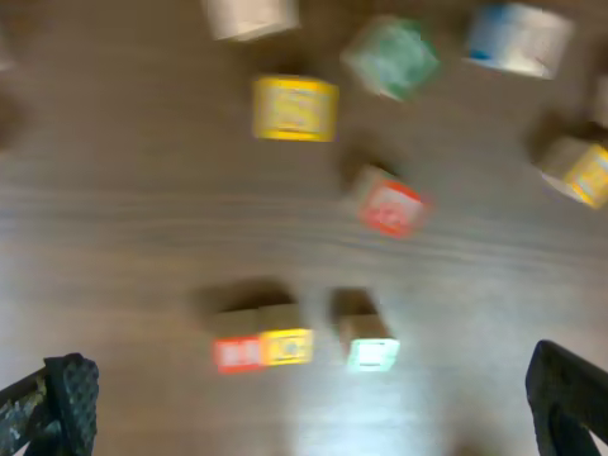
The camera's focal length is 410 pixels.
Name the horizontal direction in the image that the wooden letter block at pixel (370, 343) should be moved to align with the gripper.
left
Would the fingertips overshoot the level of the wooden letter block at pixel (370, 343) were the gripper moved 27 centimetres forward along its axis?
Yes.
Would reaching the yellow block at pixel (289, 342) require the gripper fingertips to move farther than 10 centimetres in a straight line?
Yes.
